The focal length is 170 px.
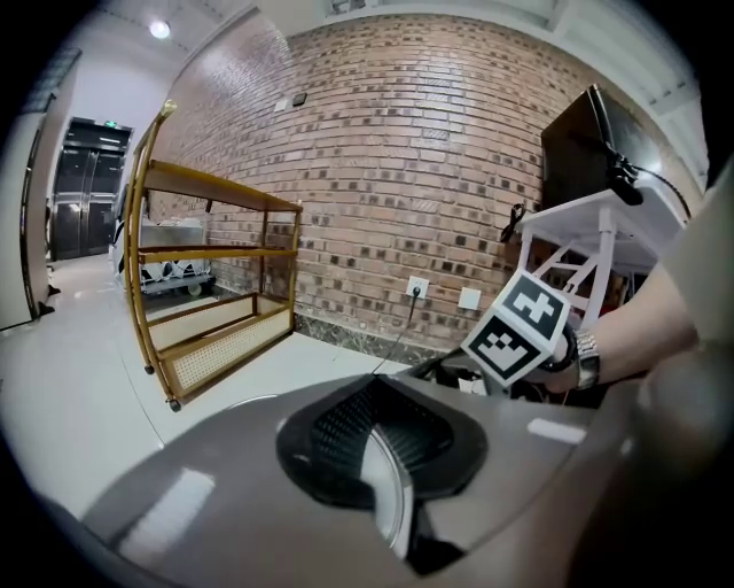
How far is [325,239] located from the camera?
81.0cm

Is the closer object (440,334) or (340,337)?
(440,334)

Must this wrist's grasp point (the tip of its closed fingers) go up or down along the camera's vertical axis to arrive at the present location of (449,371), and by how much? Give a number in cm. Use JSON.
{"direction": "down", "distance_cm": 7.6}

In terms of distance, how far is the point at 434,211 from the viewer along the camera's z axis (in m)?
0.679

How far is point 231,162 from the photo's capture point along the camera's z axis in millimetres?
860

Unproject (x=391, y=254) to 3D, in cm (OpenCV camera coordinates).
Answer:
(8.7, -16.5, 75.5)

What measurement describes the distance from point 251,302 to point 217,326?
9.56 inches

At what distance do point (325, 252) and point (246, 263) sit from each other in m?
0.590

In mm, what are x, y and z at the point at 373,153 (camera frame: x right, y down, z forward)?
(5, -638, 677)

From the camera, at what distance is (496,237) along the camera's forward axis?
63.8cm

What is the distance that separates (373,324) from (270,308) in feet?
1.933

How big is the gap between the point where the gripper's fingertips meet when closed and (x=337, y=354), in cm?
77.1

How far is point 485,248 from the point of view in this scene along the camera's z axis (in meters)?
0.659

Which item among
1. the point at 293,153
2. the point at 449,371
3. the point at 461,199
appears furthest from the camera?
the point at 293,153

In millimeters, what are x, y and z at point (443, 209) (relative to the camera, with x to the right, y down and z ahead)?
(302, -349, 668)

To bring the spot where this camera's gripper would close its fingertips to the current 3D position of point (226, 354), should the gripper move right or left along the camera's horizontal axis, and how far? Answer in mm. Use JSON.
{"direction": "left", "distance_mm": 522}

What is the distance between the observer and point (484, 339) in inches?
5.63

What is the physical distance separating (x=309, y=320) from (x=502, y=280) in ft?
3.197

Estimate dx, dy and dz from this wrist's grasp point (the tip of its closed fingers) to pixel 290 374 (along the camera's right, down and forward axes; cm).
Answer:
(-33.0, 27.7, 50.0)

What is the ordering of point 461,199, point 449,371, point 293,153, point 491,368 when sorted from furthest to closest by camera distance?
1. point 293,153
2. point 461,199
3. point 449,371
4. point 491,368

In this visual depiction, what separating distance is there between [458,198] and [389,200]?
298 mm

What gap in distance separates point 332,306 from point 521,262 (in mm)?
855

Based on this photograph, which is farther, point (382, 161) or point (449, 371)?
point (382, 161)

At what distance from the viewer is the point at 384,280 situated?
784 millimetres

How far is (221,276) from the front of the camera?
1.040m

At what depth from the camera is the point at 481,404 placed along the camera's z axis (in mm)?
60

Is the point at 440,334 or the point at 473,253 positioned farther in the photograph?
the point at 440,334
